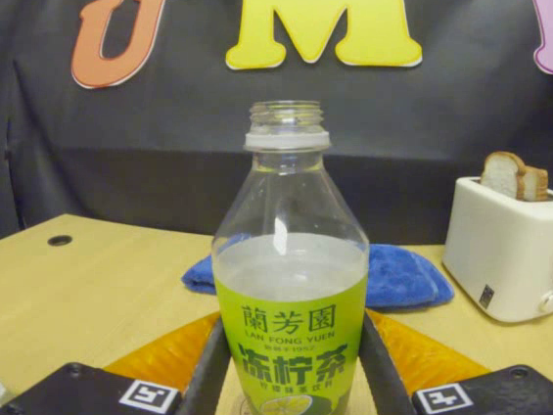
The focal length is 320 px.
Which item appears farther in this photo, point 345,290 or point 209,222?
point 209,222

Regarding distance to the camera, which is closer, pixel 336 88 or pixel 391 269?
pixel 391 269

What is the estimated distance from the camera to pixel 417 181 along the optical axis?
48.7cm

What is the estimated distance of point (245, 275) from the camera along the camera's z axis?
106mm

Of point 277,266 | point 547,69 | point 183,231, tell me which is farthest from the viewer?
point 183,231

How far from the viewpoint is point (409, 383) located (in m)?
0.078

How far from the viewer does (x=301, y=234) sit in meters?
0.105

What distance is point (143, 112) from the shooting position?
0.597m

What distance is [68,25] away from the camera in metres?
0.626

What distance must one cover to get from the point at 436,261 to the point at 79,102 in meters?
0.890

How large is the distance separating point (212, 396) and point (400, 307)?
12.67 inches

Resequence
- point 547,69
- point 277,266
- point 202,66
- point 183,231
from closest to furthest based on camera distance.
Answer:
point 277,266 < point 547,69 < point 202,66 < point 183,231

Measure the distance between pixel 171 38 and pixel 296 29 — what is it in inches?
10.80

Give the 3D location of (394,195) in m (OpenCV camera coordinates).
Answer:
(0.201, -0.021, 0.507)

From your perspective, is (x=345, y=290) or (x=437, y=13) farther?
(x=437, y=13)

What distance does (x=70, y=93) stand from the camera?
652 mm

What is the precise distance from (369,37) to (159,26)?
0.459 m

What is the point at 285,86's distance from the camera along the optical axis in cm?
50.9

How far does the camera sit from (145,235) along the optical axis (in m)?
0.607

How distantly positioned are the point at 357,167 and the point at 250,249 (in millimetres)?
435

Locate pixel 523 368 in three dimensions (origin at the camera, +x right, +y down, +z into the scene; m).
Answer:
(0.074, 0.061, 0.062)

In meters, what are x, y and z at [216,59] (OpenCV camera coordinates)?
(-0.120, -0.318, 0.531)

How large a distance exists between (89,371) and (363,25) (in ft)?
1.936
